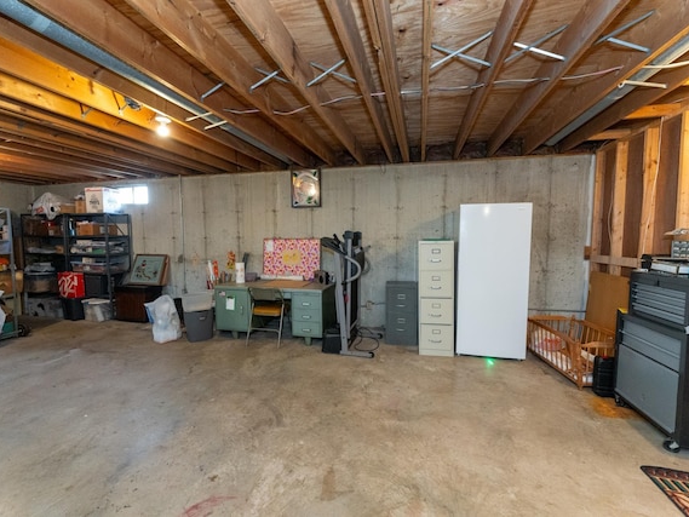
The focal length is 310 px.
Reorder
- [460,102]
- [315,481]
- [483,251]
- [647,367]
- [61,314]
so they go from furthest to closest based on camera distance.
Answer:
[61,314]
[483,251]
[460,102]
[647,367]
[315,481]

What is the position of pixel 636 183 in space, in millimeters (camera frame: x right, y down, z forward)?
(3016, -776, 3245)

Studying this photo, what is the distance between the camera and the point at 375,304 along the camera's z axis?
15.1 ft

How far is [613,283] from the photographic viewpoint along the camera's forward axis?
341 centimetres

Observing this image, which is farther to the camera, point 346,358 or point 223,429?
point 346,358

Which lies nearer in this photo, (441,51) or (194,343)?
(441,51)

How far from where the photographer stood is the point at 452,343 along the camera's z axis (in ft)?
12.1

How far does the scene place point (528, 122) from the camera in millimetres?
3435

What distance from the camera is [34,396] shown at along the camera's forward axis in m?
2.76

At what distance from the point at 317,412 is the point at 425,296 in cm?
186

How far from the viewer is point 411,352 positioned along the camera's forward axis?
3786 millimetres

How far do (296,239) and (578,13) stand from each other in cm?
384

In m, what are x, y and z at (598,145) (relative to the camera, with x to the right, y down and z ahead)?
(3.08, -1.36, 3.79)

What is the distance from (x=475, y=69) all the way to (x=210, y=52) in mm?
1788

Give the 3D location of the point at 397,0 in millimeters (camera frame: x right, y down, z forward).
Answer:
(272, -1322, 1597)

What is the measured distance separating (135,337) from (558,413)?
16.6 feet

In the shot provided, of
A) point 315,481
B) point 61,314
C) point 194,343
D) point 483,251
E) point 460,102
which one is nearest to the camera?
point 315,481

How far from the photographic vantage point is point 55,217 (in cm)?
537

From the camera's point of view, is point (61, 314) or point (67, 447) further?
point (61, 314)

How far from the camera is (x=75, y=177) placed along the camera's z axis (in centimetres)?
548

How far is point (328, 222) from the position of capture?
15.4 feet

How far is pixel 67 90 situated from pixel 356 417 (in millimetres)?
3256

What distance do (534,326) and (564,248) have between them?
1110mm
